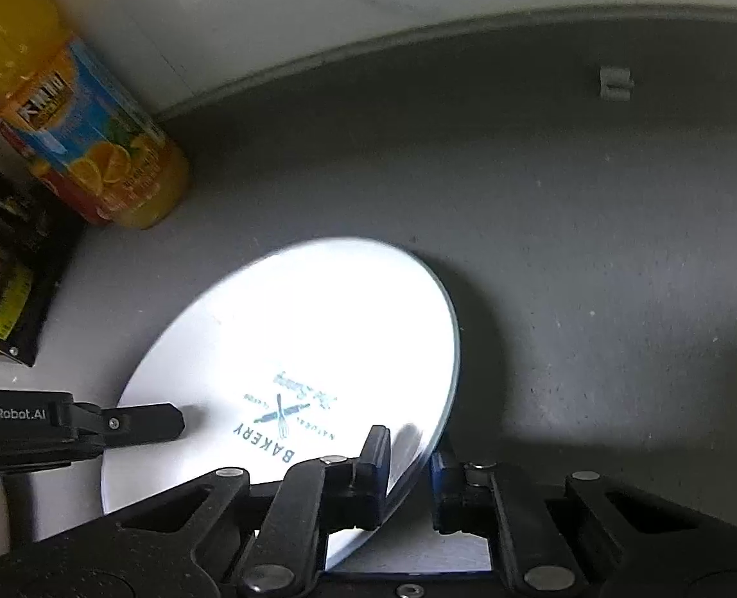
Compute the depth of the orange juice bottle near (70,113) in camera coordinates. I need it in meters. 0.258 m.
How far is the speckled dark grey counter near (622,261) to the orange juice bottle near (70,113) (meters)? 0.340 m.
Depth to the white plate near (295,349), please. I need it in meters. 0.197 m.
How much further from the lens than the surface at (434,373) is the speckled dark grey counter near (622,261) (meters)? 0.041 m.
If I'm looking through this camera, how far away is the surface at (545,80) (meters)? 0.256 m.
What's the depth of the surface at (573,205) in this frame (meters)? 0.214 m.
